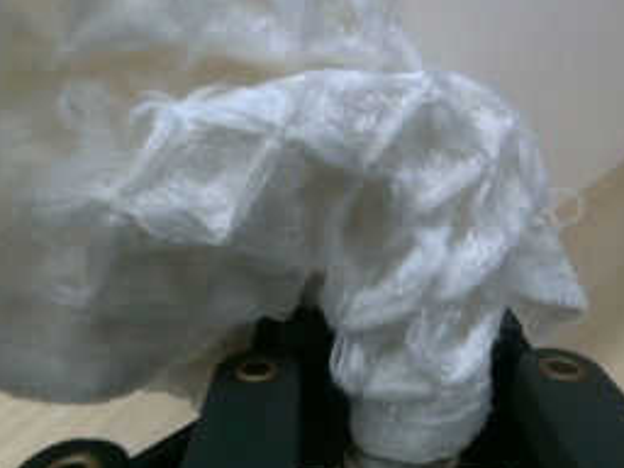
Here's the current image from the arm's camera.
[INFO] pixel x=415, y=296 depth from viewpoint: 68 millimetres
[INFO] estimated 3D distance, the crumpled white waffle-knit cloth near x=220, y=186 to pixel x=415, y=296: 28 millimetres
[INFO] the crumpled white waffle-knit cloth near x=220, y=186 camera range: 62 millimetres
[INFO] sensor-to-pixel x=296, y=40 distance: 68 millimetres
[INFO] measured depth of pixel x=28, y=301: 64 millimetres
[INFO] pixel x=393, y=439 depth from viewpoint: 72 millimetres
